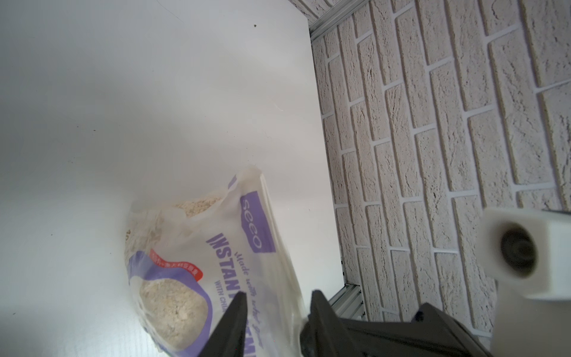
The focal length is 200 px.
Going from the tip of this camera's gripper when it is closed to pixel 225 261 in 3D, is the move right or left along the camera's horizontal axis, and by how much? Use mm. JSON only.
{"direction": "left", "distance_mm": 36}

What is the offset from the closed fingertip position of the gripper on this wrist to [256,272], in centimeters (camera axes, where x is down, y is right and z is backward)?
(0.0, -1.5, -2.4)

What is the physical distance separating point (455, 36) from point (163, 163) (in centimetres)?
59.1

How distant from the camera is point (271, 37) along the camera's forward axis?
0.441m

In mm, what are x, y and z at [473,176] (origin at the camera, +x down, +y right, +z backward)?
(-11, 389, -404)

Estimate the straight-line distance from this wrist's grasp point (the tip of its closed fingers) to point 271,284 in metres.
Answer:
0.021

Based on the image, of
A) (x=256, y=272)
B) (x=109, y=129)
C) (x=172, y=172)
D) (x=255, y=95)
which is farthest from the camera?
(x=255, y=95)

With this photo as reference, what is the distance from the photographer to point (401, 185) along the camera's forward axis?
0.494 metres

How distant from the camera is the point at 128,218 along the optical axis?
21.7 centimetres

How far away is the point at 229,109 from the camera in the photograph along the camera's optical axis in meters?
0.334

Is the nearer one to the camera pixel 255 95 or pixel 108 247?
pixel 108 247

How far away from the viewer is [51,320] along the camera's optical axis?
0.171 m

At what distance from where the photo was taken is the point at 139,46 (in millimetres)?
250

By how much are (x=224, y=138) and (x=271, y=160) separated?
0.101 meters

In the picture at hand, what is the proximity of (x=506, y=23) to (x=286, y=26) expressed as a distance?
0.426 metres

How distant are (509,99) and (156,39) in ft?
1.941

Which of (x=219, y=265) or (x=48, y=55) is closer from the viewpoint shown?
(x=219, y=265)

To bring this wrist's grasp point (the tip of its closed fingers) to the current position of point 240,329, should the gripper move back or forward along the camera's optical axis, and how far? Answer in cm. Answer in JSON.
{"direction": "back", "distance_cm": 1.9}

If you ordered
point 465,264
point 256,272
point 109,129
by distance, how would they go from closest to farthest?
point 256,272
point 109,129
point 465,264

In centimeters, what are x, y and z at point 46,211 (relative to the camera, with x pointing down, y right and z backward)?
(2.4, -20.9, -17.7)

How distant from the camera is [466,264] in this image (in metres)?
0.417

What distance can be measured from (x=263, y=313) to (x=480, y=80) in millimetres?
547

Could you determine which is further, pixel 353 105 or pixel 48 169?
pixel 353 105

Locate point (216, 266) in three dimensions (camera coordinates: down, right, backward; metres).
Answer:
(0.051, -0.043, -0.131)

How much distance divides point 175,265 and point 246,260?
2.28 inches

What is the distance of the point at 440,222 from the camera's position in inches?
17.51

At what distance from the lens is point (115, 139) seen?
0.219m
